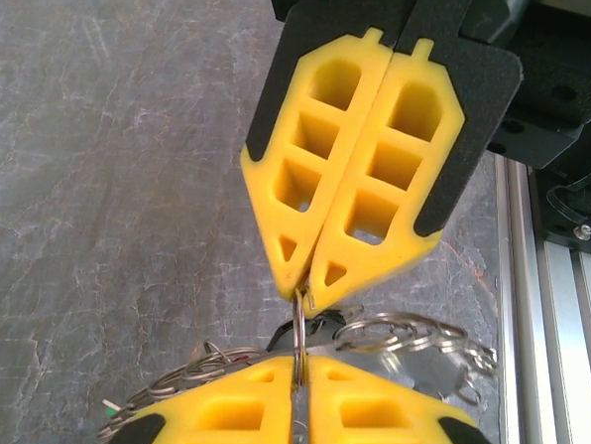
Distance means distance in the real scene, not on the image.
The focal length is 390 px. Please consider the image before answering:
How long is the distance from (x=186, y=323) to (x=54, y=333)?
0.078 metres

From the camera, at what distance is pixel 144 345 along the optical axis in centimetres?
23.5

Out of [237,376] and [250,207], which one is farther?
[250,207]

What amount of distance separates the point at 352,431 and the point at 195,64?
0.430m

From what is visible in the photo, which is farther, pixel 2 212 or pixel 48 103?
pixel 48 103

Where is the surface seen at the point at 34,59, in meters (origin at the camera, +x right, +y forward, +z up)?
(-0.263, 0.391, 0.163)

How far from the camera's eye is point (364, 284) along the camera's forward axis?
0.091m

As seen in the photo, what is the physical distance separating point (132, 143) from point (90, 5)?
10.01 inches

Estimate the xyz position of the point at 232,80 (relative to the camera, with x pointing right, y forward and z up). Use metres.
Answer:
(-0.066, 0.412, 0.148)

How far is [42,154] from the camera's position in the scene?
1.042 ft

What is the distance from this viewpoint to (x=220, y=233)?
0.292m

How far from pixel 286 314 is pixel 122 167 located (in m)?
0.183

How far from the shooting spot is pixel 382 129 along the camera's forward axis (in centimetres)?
8.5

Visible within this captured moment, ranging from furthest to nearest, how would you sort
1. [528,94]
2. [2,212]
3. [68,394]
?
[2,212] → [68,394] → [528,94]

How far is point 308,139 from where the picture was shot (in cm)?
9.7

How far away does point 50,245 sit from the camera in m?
0.268

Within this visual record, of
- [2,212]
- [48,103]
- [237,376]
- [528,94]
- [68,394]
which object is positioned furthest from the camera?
[48,103]

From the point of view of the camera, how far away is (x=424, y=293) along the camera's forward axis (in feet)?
0.927

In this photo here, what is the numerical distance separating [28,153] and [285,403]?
34.0 centimetres

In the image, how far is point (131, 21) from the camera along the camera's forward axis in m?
0.458

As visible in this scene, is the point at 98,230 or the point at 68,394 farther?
the point at 98,230

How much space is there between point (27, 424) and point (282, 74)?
22.8cm

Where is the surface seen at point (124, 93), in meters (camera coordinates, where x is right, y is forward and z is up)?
(-0.165, 0.377, 0.123)
